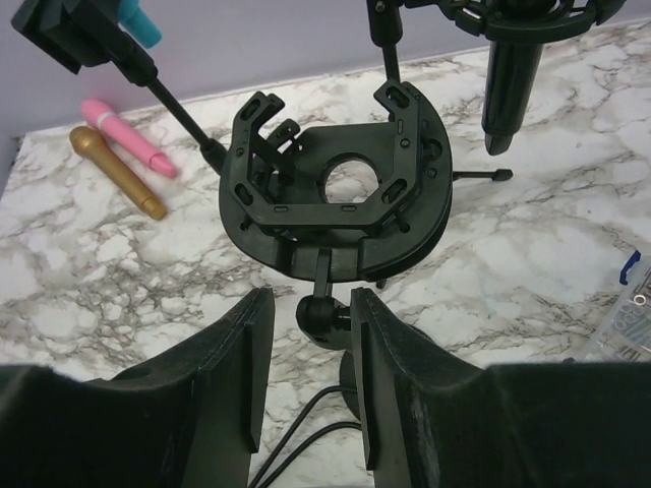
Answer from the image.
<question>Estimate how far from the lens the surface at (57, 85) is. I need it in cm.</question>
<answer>The surface at (57, 85) sits about 63.8 cm away.</answer>
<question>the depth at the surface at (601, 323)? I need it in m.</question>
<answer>Its depth is about 0.377 m.</answer>
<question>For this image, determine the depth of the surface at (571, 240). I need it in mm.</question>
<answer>That's 416 mm.</answer>
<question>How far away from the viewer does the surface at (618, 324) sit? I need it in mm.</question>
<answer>Roughly 362 mm.</answer>
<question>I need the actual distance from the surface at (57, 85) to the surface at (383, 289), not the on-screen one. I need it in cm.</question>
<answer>The distance is about 61.7 cm.</answer>
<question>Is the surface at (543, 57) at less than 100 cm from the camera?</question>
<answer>Yes</answer>
